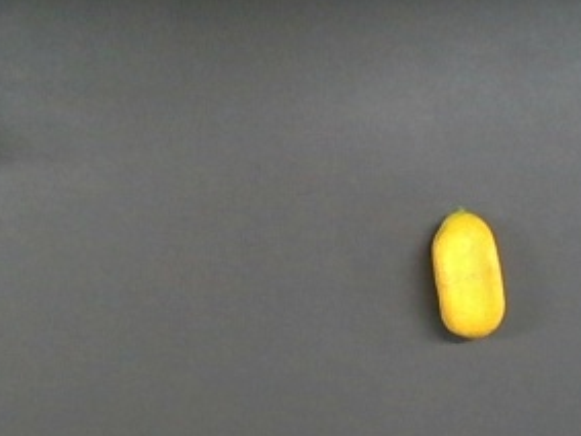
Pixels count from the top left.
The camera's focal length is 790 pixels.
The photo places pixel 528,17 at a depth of fifty-six centimetres.
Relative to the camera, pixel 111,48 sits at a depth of fifty-eight centimetres.
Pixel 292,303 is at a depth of fifty-seven centimetres.
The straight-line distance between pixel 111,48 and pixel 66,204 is eleven centimetres.
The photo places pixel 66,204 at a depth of fifty-eight centimetres.
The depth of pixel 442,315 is fifty-three centimetres.
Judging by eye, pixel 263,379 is fifty-seven centimetres from the camera.
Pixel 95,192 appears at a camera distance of fifty-eight centimetres.
